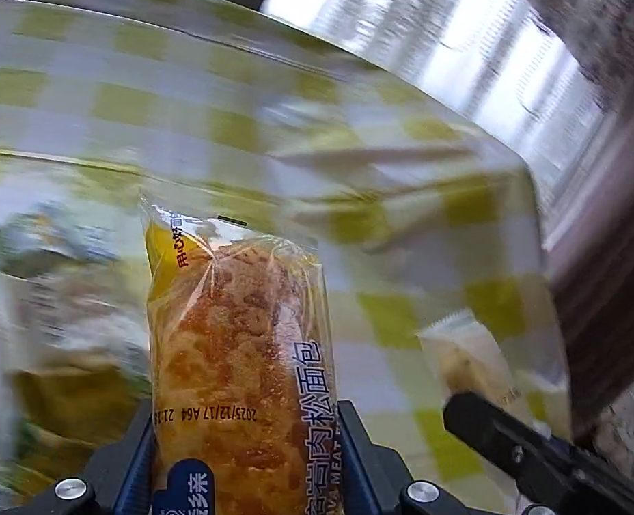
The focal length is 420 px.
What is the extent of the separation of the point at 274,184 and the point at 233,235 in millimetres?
268

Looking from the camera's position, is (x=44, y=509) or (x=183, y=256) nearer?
(x=44, y=509)

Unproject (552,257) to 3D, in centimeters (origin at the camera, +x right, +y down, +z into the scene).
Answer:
(66.3, -1.7, 105.0)

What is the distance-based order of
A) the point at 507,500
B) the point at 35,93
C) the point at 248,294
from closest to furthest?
1. the point at 248,294
2. the point at 507,500
3. the point at 35,93

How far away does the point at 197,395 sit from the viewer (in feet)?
0.304

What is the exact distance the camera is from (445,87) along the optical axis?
78.0 centimetres

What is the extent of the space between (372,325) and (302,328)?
206mm

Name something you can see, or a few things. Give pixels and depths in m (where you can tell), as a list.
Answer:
- yellow meat-floss bread packet (239, 402): 0.093 m
- white packet (470, 362)

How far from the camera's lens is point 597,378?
131.2 cm

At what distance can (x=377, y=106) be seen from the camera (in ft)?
1.670

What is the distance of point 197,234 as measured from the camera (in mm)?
131

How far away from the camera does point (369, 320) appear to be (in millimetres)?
317

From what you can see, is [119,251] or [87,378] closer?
[87,378]

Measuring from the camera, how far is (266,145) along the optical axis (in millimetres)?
425

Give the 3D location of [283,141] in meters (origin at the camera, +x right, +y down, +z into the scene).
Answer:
(-0.033, -0.123, 0.436)

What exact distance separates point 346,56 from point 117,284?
0.512m

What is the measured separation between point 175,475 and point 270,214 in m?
0.293

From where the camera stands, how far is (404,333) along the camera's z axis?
1.076 ft
